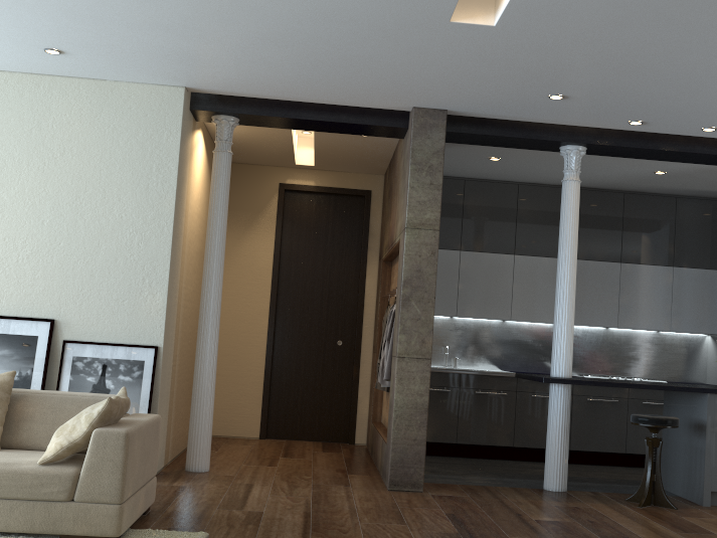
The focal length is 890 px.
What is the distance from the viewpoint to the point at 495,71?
6.02 m

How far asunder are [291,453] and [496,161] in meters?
3.51

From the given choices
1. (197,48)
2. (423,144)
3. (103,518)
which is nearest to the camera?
(103,518)

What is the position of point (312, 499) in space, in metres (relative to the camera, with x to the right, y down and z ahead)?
(-0.32, 1.61, 6.24)

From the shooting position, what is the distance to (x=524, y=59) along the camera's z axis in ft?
18.8

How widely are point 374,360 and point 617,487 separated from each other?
9.34 feet

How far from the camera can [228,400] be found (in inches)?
381

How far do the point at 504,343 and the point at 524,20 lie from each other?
5488mm

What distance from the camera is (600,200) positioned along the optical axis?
32.2 feet

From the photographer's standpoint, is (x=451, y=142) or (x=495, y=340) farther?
(x=495, y=340)

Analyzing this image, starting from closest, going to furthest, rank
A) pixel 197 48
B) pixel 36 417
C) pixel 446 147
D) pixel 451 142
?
pixel 36 417
pixel 197 48
pixel 451 142
pixel 446 147

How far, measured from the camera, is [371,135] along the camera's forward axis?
302 inches

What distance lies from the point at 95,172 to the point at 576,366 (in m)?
5.78

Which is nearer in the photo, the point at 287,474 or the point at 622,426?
the point at 287,474

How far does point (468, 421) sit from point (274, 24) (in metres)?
5.07

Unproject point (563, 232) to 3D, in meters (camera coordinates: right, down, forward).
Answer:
(1.73, -0.31, 7.48)

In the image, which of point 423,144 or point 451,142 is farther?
point 451,142

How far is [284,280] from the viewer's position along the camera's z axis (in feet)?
32.5

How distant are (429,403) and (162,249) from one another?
11.6ft

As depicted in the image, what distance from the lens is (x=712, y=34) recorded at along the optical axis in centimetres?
504

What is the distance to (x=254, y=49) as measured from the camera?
595 cm

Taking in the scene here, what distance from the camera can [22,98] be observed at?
691 cm

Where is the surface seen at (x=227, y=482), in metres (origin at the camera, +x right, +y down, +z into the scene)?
(-0.98, 1.61, 6.75)
